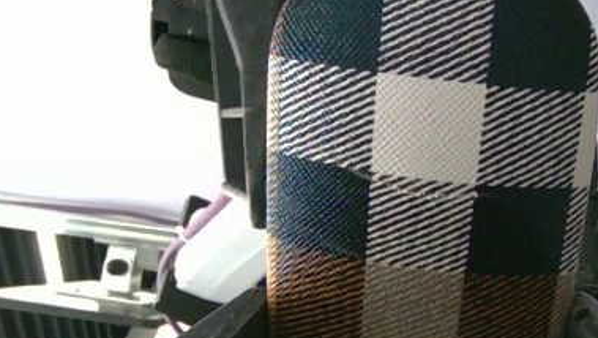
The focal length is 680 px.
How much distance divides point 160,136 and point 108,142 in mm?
65

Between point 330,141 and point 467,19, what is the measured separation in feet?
0.100

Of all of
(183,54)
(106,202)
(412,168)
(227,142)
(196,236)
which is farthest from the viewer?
(106,202)

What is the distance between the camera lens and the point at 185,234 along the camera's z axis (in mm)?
539

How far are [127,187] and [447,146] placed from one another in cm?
81.0

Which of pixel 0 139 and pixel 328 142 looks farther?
pixel 0 139

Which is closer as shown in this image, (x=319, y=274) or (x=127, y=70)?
(x=319, y=274)

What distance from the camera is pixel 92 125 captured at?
84.1 centimetres

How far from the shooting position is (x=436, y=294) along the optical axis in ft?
0.379

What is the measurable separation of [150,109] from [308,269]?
713 millimetres

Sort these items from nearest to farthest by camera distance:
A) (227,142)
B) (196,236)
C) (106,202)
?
(227,142), (196,236), (106,202)

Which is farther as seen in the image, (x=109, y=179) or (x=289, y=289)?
(x=109, y=179)

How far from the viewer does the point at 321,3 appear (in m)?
0.116

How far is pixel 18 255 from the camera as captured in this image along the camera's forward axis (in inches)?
158.72

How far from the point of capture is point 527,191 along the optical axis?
0.111m

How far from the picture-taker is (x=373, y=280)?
118mm

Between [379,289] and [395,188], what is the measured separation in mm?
18

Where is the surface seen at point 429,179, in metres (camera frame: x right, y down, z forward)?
(0.022, 0.002, 0.112)

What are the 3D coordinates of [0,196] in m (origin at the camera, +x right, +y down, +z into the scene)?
(-0.365, 0.038, 0.934)

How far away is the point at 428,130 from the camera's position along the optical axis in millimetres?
112

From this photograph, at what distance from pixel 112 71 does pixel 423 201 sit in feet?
2.365

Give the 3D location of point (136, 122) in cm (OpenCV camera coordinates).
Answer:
(-17.8, -5.1, 82.6)

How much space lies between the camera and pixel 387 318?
11.8 centimetres
